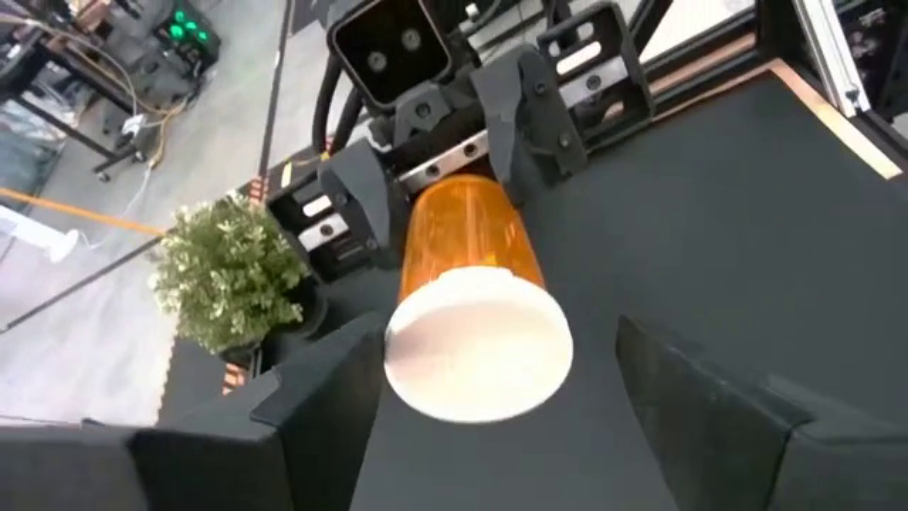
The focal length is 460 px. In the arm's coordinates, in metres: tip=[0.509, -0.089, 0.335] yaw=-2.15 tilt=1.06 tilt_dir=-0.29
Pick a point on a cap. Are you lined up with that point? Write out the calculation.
Cap: at (480, 349)
Going straight down, the gripper lands at: (500, 340)
Error right in the picture ≈ -0.005 m
Error up in the picture ≈ -0.002 m
Picture right, in the arm's axes = (cos(yaw), sin(yaw)) = (cos(-2.15), sin(-2.15)) = (-0.547, -0.837)
Picture up, in the arm's axes = (-sin(yaw), cos(yaw)) = (0.837, -0.547)
Move = error right × picture right + error up × picture up = -0.005 × (-0.547, -0.837) + (-0.002) × (0.837, -0.547) = (0.001, 0.005) m
New position = tip + move = (0.509, -0.089) + (0.001, 0.005) = (0.510, -0.084) m
Distance to move = √(0.001² + 0.005²) = 0.005 m
Lined up (within 0.02 m)? 0.005 < 0.02, so yes
